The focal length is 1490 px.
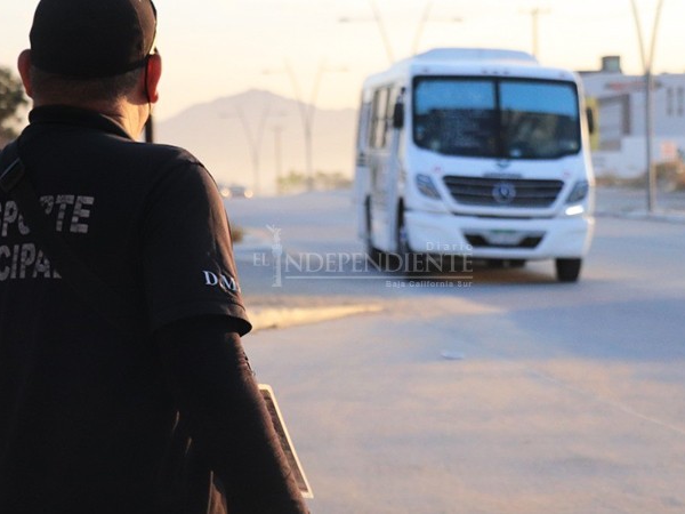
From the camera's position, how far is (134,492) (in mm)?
2341

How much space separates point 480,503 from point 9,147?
3.87 meters

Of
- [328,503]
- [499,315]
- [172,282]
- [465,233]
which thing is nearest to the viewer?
[172,282]

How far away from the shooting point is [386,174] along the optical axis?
18.9 metres

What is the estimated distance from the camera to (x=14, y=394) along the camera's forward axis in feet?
7.79

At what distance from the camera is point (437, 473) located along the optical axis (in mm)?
6534

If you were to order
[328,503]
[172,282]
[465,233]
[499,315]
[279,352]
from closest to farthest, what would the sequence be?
[172,282], [328,503], [279,352], [499,315], [465,233]

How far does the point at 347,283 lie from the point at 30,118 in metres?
15.0

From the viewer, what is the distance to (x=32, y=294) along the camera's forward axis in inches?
92.1

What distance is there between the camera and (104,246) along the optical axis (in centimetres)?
232

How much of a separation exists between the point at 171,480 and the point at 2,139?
153ft

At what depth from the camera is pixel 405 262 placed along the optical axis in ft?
59.4

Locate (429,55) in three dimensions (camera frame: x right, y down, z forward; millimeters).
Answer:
(1145, -2642, 19470)

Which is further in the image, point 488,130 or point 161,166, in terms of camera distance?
point 488,130

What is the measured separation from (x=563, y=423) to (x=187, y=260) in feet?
18.6

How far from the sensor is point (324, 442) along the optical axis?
7221mm

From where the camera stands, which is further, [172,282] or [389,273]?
[389,273]

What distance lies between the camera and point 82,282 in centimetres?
231

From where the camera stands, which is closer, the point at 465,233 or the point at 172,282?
the point at 172,282

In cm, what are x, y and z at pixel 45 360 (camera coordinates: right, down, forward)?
(-46, 16, 232)

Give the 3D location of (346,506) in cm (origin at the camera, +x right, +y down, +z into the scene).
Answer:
(2, 99, 589)

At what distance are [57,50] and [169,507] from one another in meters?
0.77

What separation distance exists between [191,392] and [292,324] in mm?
10356
